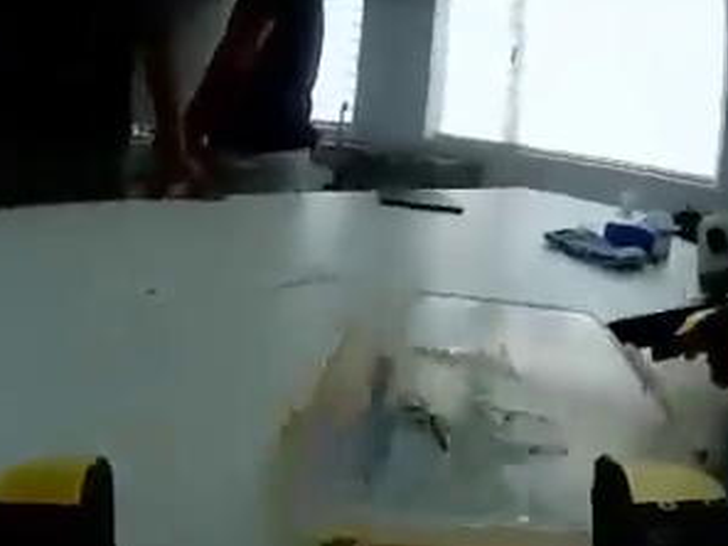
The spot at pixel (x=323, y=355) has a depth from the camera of 442 mm.
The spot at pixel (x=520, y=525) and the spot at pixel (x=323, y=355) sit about 318 mm from each other.
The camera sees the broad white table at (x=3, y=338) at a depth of 373 mm.
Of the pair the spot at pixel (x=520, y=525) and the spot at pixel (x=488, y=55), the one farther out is the spot at pixel (x=488, y=55).
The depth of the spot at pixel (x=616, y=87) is 2238 mm.
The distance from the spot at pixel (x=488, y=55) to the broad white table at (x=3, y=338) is 2888 mm.
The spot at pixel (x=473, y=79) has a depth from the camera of 2841 mm.
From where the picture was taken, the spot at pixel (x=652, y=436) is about 183 mm away.
